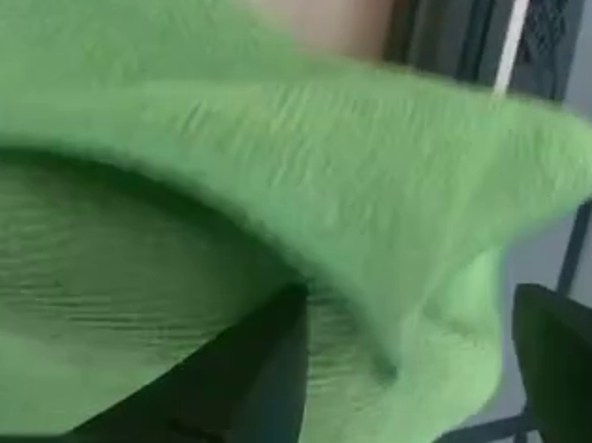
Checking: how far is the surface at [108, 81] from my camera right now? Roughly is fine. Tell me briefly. Maybe 4 in.
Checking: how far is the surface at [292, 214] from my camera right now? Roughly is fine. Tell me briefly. Maybe 4 in.
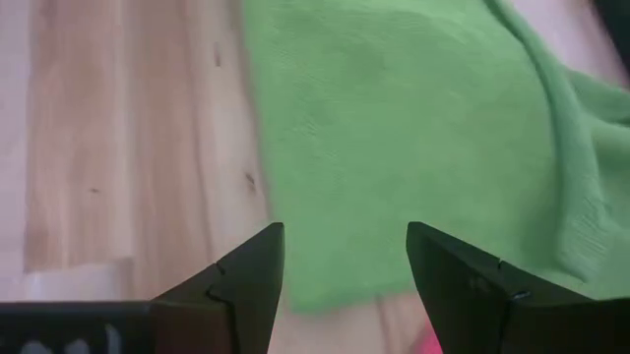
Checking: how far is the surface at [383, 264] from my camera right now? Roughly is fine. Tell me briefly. Maybe 7 in.
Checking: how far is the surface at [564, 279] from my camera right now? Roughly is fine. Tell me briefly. Maybe 7 in.
